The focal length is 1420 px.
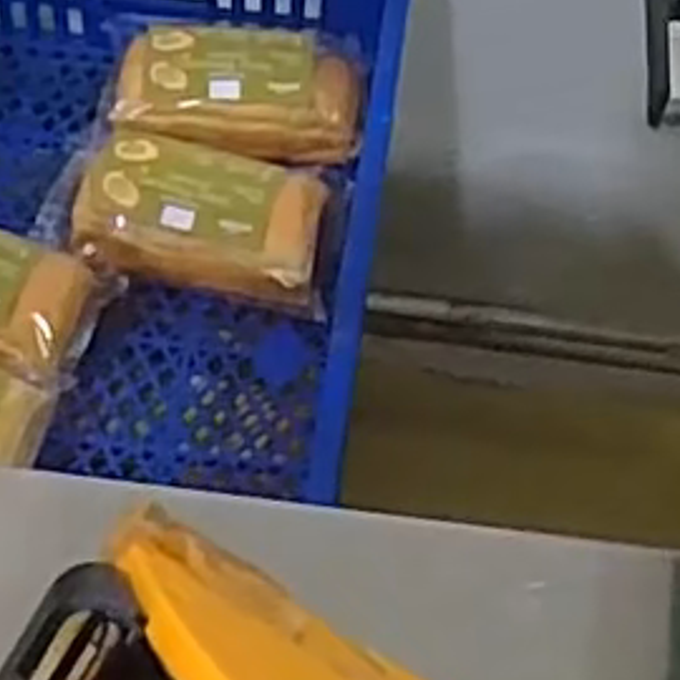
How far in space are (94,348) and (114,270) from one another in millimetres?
60

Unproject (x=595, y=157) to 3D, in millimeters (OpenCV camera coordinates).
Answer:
(290, -209, 1661)

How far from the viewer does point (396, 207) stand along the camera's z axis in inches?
62.92

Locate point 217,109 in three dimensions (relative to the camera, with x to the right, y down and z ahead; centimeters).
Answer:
(-9.6, -18.0, 110.8)

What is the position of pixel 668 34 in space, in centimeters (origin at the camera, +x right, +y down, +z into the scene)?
(12.6, -11.8, 56.5)

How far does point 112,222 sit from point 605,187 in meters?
0.802

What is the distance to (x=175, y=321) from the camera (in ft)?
3.476

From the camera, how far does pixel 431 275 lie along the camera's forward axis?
1.625 m

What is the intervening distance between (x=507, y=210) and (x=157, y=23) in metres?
0.576

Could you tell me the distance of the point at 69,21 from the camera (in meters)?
1.183

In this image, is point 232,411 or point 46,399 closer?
point 46,399

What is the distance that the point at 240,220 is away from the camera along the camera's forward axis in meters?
1.037

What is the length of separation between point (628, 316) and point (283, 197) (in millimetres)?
676

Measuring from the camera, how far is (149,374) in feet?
3.410

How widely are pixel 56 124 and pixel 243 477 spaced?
14.26 inches

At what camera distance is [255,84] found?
3.615 feet

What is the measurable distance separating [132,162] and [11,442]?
0.779 ft

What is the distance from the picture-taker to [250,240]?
3.395 ft

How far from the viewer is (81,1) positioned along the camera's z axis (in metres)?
1.163
